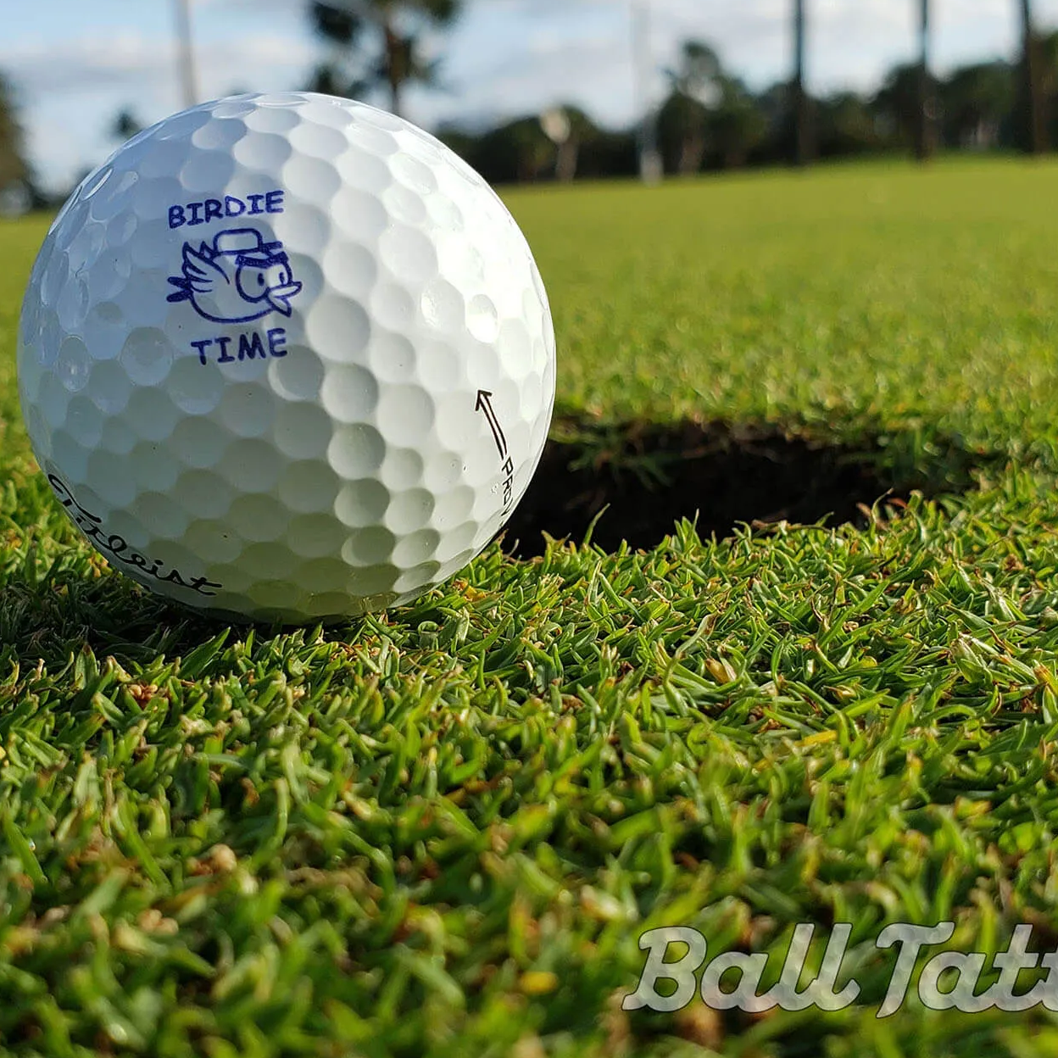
Please compute the straight-line distance between the golf hole at x=721, y=481 and the white golf ball at x=286, y=359.
approx. 8.1 cm
How far is the golf hole at x=721, y=481 from me, looking through this camera?
approx. 22.0 cm
Is the camera more than 30 cm away from the white golf ball at x=286, y=359? Reply YES or NO.
NO
From where this photo was taken, how far away is pixel x=224, y=444?
approx. 15.5 cm
depth of pixel x=182, y=381
approx. 15.5 cm
how far between pixel x=224, y=444 and pixel x=323, y=358
approx. 1.2 cm
What's the distance to pixel x=323, y=358 from the camera position?
approx. 15.5 cm
distance pixel x=373, y=157 and pixel x=182, y=381
approx. 3.0 cm
